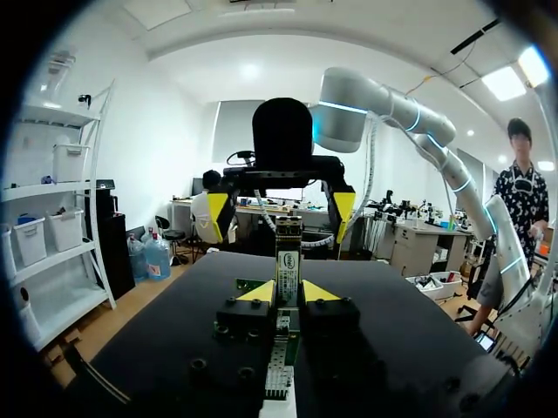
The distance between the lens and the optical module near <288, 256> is 0.10 m.
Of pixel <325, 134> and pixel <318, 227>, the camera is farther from pixel <318, 227>.
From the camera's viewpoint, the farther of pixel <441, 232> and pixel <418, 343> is pixel <441, 232>.
